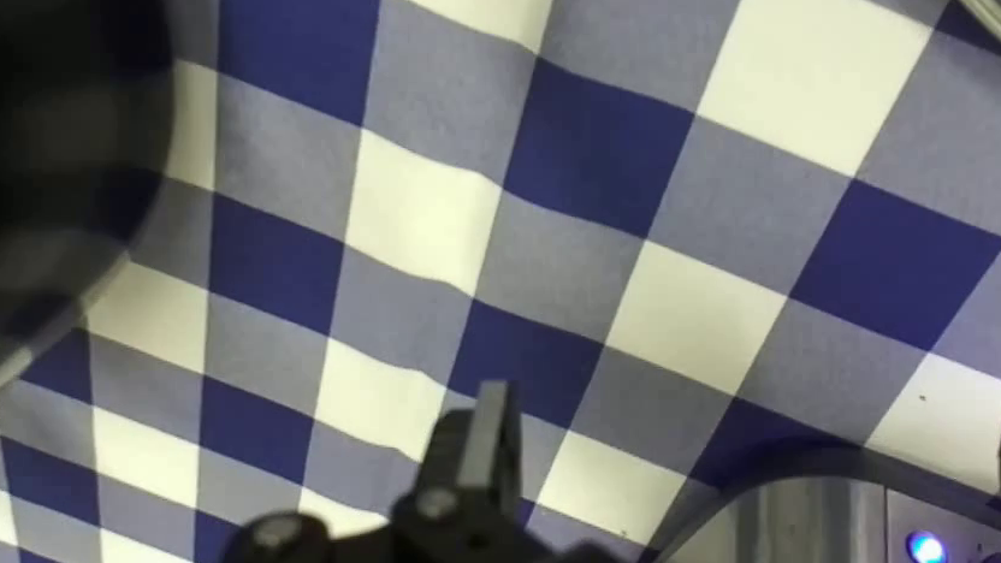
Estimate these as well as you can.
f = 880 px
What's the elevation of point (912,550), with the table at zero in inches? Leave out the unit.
1.6
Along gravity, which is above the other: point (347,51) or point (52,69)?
point (52,69)
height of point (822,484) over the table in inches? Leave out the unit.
0.9
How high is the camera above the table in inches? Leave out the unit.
8.5
